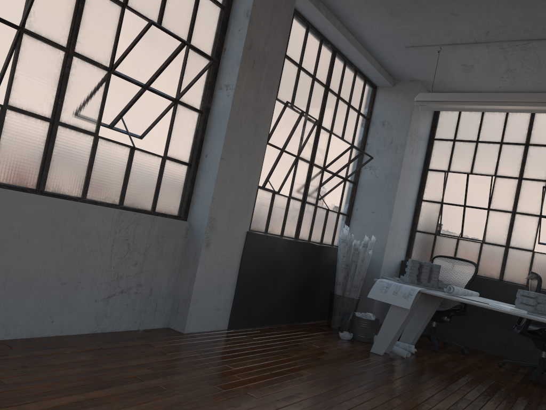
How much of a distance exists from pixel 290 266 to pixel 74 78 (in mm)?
2781

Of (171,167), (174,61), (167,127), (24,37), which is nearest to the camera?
(24,37)

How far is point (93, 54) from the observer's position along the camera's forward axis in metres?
3.09

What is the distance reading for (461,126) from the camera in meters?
6.64

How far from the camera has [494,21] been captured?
14.3ft

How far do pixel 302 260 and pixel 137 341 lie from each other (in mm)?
2238

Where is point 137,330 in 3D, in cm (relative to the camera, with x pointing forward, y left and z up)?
(363, 104, -86)

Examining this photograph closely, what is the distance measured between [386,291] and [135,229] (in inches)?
91.9

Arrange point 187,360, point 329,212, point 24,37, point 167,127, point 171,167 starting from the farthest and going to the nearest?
point 167,127
point 329,212
point 171,167
point 187,360
point 24,37

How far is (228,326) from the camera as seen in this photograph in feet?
14.0

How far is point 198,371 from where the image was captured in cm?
298

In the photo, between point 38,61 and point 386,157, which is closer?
point 38,61

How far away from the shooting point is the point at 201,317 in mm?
3955

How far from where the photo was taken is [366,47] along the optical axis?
218 inches

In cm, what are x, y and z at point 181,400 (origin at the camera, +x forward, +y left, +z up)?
(246, 48, -95)

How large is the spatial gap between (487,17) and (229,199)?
9.50 ft

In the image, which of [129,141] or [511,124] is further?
[129,141]

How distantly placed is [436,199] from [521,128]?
1.40 metres

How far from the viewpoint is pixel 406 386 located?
361 centimetres

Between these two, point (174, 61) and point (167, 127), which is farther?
point (167, 127)

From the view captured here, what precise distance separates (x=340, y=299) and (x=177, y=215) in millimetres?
2303

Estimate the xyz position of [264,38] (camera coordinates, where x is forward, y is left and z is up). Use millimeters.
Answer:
(4056, 75, 1543)

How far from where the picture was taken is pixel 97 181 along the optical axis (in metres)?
3.26
